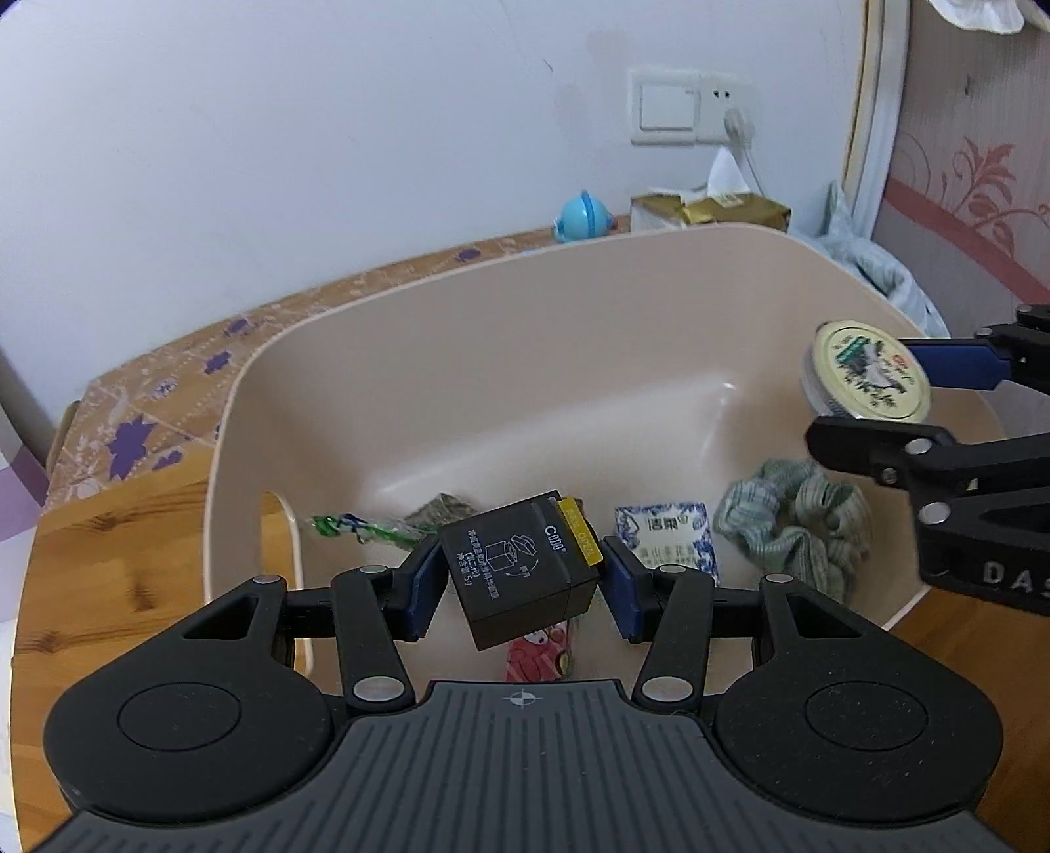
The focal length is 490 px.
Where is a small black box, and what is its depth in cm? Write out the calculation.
Pixel: (523, 575)
Edges: (456, 590), (594, 544)
Apparent span = sqrt((594 - 456)**2 + (590 - 544)**2) = 145 px
Physical span ~ 3.9 cm
Distance = focal length * physical span / apparent span = 490 * 3.9 / 145 = 13.2 cm
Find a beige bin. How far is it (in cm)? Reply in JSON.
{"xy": [632, 368], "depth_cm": 29.0}
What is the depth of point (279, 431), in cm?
20.4
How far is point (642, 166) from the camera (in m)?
0.486
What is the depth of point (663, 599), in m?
0.101
